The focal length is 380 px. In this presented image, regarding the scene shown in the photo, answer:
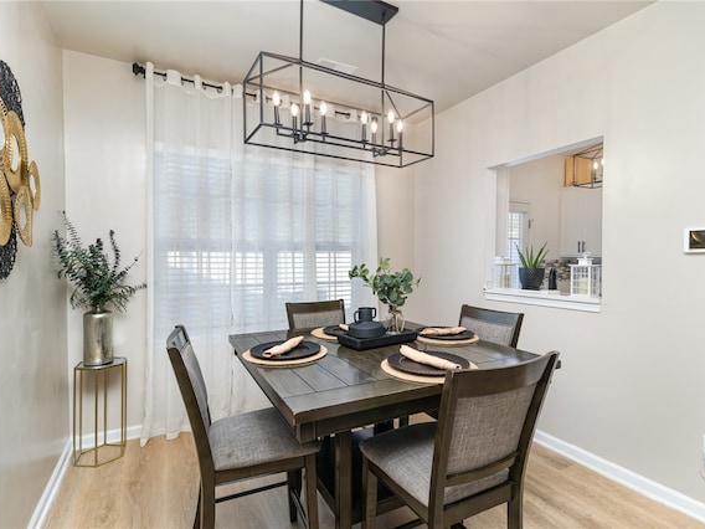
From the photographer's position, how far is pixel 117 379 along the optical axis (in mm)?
2628

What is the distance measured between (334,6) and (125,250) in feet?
6.78

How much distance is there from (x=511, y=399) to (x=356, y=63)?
241 centimetres

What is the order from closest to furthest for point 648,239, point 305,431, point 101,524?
1. point 305,431
2. point 101,524
3. point 648,239

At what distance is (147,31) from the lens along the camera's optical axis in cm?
227

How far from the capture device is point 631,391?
226 centimetres

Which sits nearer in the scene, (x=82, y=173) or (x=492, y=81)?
(x=82, y=173)

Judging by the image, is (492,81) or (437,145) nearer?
(492,81)

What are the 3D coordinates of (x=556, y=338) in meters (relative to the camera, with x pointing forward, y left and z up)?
(2.65, -1.39, -0.51)

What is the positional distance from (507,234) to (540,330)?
0.87m

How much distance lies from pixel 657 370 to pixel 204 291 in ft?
9.43

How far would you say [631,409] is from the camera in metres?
2.26

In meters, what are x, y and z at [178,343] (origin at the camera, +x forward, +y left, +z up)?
(1.54, 0.72, -0.33)

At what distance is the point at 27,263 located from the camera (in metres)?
1.73

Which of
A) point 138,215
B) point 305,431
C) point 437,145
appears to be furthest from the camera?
point 437,145

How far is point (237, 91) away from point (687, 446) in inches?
140

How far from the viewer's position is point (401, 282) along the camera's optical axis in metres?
2.01

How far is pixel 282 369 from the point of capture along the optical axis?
5.25 ft

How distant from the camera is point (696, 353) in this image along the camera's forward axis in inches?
78.4

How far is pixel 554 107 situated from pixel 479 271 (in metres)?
1.29

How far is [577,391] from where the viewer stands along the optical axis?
2.54 m

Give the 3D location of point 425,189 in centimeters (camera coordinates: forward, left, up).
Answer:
(379, -71, 74)

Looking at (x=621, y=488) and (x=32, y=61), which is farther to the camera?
(x=621, y=488)
